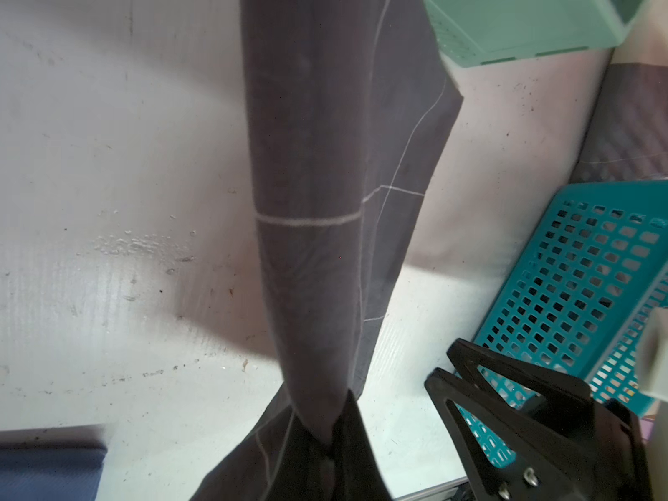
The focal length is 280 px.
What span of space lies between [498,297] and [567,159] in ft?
0.471

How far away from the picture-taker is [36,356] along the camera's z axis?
0.502 ft

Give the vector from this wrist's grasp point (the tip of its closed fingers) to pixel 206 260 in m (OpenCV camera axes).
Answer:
(-0.077, -0.044, 0.074)

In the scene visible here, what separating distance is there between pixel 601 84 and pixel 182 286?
379mm

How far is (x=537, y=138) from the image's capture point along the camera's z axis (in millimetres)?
246

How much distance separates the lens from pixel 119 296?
0.519 feet

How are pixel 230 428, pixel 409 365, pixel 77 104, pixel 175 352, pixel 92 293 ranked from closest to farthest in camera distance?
pixel 77 104 → pixel 92 293 → pixel 175 352 → pixel 230 428 → pixel 409 365

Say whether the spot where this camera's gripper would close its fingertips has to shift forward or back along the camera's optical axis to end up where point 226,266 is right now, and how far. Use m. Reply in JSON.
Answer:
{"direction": "forward", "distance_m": 0.081}

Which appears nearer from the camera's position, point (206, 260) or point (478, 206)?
point (206, 260)

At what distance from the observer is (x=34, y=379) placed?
0.515 feet

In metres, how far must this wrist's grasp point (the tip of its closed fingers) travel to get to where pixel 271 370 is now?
0.145

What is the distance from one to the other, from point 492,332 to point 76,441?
364 millimetres

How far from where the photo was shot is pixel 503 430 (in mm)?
168

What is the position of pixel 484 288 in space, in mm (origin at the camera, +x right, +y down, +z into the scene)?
(160, 38, 300)

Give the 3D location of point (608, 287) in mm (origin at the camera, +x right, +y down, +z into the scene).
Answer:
(216, 27, 226)

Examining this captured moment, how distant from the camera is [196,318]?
7.19 inches

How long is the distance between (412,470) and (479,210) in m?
0.363

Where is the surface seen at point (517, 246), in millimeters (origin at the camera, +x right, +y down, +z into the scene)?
(189, -4, 293)

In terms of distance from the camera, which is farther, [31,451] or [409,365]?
[409,365]

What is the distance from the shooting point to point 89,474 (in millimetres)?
171

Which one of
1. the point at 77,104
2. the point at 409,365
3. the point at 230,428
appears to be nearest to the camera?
the point at 77,104

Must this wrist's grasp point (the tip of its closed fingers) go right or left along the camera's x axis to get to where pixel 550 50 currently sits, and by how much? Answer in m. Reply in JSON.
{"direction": "right", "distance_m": 0.110}

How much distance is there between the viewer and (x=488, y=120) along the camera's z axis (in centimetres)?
21.5

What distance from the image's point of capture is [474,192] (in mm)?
239

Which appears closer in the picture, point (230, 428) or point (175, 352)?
point (175, 352)

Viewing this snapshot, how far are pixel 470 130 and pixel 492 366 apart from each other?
168 mm

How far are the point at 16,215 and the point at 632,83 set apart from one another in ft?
1.428
